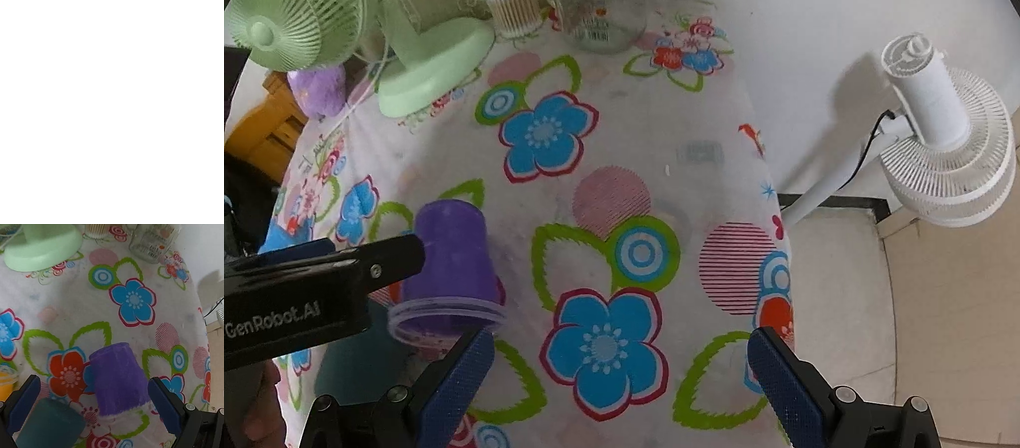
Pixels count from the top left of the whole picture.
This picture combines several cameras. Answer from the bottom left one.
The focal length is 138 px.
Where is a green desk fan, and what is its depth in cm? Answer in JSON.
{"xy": [38, 244], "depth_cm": 20.5}
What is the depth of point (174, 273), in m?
0.249
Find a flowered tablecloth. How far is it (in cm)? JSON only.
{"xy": [69, 297], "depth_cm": 20.9}
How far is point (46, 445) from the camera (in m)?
0.111
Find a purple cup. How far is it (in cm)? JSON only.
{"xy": [120, 378], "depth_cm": 13.3}
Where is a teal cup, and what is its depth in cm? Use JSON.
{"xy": [49, 430], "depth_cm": 11.8}
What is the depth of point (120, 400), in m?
0.122
